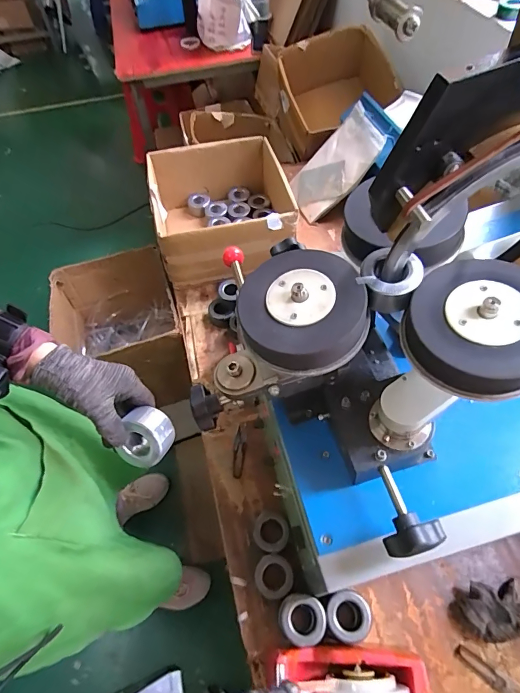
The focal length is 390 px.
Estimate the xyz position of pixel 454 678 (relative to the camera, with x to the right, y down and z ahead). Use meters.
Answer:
(0.273, 0.467, 0.555)

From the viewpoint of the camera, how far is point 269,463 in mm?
667

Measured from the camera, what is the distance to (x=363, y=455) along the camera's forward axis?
469 mm

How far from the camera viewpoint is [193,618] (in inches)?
42.66

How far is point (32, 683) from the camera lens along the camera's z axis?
3.251ft

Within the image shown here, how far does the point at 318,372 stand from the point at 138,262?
82.3 cm

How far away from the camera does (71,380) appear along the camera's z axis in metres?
0.408

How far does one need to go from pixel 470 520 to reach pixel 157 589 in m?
0.534

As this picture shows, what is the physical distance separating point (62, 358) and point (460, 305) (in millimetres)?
402

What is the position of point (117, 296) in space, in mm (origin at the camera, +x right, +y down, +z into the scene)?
(-411, -144, 1129)

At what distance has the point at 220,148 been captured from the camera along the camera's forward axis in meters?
1.025

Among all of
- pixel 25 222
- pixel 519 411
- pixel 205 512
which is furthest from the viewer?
pixel 25 222

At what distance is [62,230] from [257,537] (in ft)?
7.167

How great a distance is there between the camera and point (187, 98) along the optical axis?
2.199 m

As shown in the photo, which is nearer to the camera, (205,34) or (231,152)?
(231,152)

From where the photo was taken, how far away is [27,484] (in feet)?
1.380

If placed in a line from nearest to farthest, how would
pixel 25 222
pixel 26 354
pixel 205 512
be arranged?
pixel 26 354 < pixel 205 512 < pixel 25 222

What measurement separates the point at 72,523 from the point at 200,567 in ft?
2.483

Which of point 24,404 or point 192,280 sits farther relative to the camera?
point 192,280

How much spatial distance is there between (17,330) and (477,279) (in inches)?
18.43

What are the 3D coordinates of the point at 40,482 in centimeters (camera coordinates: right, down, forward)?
(-24.4, 15.1, 43.5)

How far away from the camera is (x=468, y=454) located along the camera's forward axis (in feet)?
1.684

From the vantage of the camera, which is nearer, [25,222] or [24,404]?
[24,404]
